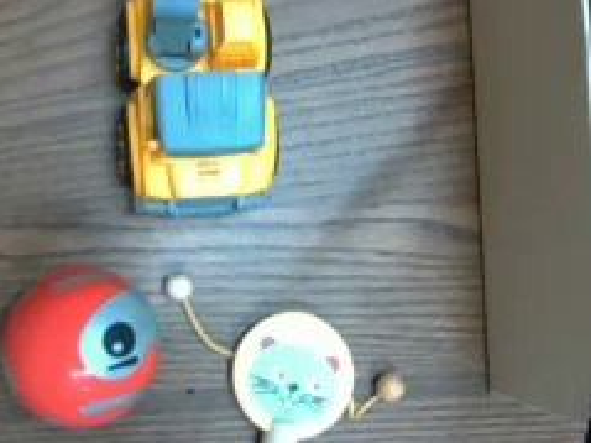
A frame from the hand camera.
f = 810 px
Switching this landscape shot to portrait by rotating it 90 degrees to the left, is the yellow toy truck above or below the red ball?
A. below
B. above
B
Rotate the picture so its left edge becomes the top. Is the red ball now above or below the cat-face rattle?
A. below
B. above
B
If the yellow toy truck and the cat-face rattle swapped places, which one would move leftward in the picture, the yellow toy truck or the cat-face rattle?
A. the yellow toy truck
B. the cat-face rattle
B
